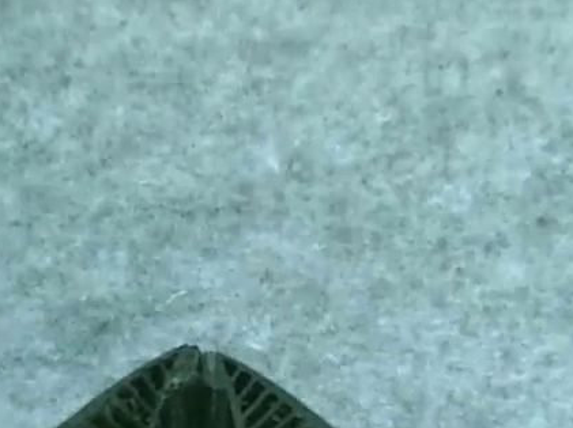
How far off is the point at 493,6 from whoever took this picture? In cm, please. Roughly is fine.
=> I'd say 13 cm.
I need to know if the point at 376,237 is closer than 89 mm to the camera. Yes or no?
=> No
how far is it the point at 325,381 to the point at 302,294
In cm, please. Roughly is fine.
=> Best guess: 2 cm.
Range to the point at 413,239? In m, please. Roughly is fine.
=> About 0.13 m.
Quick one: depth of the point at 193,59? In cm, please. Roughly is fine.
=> 13 cm or so.
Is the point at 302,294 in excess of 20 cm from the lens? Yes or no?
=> No
